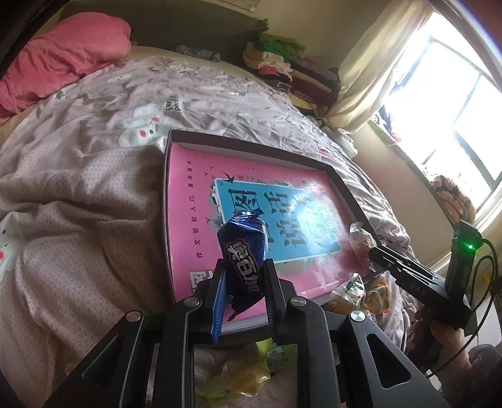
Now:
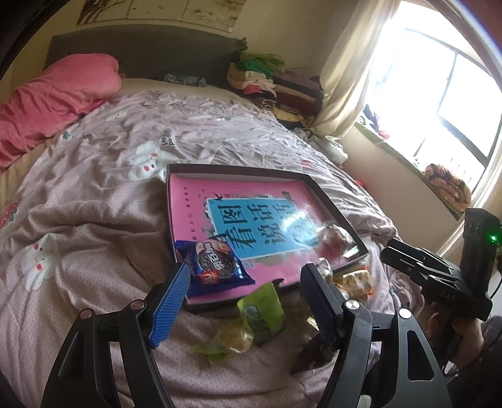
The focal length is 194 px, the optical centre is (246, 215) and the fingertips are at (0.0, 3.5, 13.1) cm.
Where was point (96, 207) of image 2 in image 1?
[66, 180]
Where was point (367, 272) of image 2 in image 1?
[387, 288]
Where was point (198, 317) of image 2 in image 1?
[197, 350]
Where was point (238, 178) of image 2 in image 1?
[254, 157]
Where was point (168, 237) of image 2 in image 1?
[160, 227]
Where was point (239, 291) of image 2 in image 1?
[255, 311]
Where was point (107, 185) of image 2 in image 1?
[90, 151]
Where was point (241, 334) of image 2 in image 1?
[255, 376]
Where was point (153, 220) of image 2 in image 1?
[140, 203]
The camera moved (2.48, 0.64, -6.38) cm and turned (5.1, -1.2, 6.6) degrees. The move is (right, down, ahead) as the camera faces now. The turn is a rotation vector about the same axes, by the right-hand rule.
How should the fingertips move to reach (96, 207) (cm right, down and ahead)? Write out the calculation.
Match in image 1: (66, 180)
Lens distortion: too large to triangulate
Estimated depth ≈ 17.9 cm
Right of the camera ≈ -17.9 cm
Down from the camera ≈ -0.8 cm
Offset = (right, down, depth) − fingertips = (-17.9, -0.8, 17.9) − (0.0, 3.5, 13.1) = (-17.9, -4.3, 4.8) cm
Between the fingers? no
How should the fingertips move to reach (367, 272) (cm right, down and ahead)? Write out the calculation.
Match in image 1: (387, 288)
Lens distortion: too large to triangulate
Estimated depth ≈ 26.2 cm
Right of the camera ≈ 19.7 cm
Down from the camera ≈ 9.4 cm
Offset = (right, down, depth) − fingertips = (19.7, 9.4, 26.2) − (0.0, 3.5, 13.1) = (19.7, 5.9, 13.1) cm
Between the fingers? no
